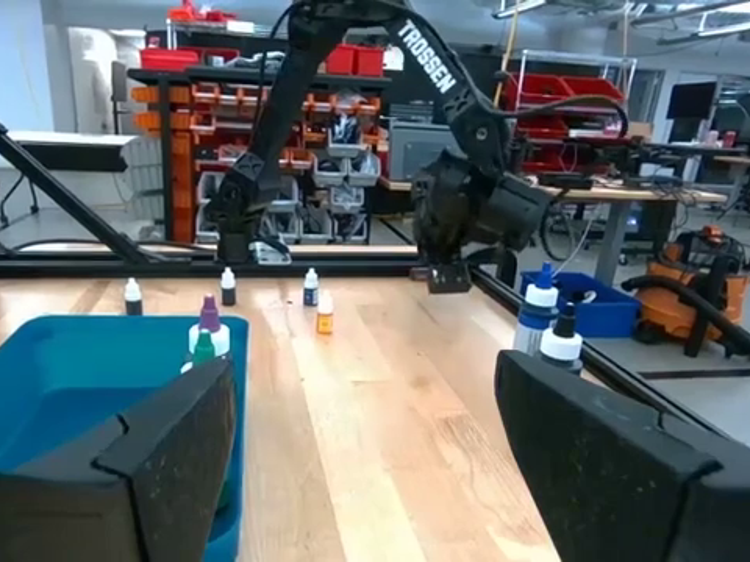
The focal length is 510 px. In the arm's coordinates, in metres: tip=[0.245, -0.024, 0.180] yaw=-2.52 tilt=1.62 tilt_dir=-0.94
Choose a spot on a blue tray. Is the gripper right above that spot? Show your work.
Blue tray: at (78, 366)
Going straight down, the gripper lands: below the picture
Offset right in the picture ≈ -0.216 m
Offset up in the picture ≈ 0.298 m
Picture right, in the arm's axes = (cos(yaw), sin(yaw)) = (cos(-2.52), sin(-2.52)) = (-0.813, -0.582)
Picture up, in the arm's axes = (-sin(yaw), cos(yaw)) = (0.582, -0.813)
Move = offset right × picture right + offset up × picture up = -0.216 × (-0.813, -0.582) + 0.298 × (0.582, -0.813) = (0.349, -0.117) m
New position = tip + move = (0.245, -0.024) + (0.349, -0.117) = (0.594, -0.141) m
Distance to move = √(0.349² + (-0.117)²) = 0.368 m
Lined up (within 0.02 m)? 0.368 ≥ 0.02, so no
